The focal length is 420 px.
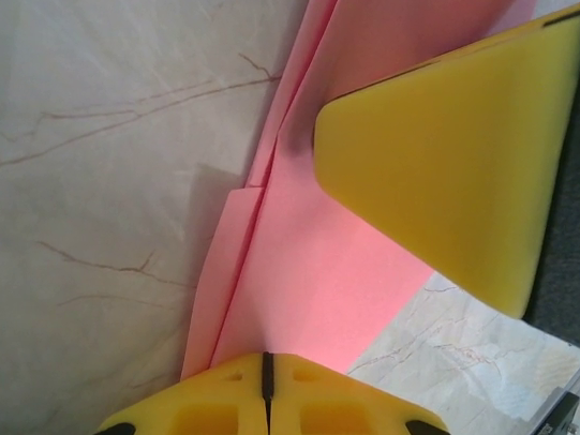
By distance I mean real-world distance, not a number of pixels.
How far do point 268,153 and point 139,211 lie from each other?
2.7 centimetres

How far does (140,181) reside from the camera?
0.063 metres

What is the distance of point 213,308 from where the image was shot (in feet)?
0.263

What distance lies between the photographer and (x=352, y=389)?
0.073 m

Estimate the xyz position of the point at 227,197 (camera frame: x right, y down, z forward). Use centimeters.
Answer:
(-1.1, -0.4, 7.5)

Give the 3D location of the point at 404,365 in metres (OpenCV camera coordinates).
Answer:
(0.040, 0.052, 0.148)

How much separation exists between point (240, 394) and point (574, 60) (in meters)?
0.065

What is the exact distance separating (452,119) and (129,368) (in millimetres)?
64

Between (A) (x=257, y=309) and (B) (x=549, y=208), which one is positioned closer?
(B) (x=549, y=208)

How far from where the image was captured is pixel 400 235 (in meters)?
0.063

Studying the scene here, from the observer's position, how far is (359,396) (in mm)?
71

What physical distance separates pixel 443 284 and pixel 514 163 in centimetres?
10.9

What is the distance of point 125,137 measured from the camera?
2.34 inches

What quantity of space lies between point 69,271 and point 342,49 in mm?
64

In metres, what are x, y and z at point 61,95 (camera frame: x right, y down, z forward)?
(-0.029, -0.016, 0.052)

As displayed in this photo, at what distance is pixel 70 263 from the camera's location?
0.192 feet

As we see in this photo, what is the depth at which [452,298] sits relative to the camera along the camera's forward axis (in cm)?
16.0

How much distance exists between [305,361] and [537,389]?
31.7 cm

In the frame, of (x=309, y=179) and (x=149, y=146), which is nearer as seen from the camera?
(x=149, y=146)

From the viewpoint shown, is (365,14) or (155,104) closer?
(155,104)

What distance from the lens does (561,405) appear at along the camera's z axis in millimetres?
416
